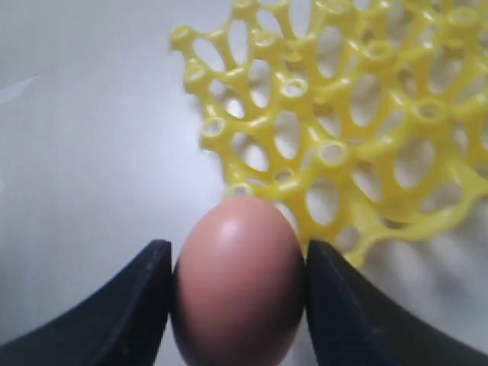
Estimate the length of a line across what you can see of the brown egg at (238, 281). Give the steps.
Physical size: about 3.8 cm
Edge pixels: (176, 281), (303, 281)
Size in the image = 303 - 176 = 127 px
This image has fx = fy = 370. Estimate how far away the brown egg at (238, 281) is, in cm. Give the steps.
Depth = focal length * physical size / size in the image = 370 * 3.8 / 127 = 11.1 cm
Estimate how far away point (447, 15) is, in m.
0.210
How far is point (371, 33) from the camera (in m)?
0.252
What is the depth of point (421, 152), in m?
0.223
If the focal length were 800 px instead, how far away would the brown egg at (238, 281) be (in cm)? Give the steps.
Depth = focal length * physical size / size in the image = 800 * 3.8 / 127 = 23.9 cm
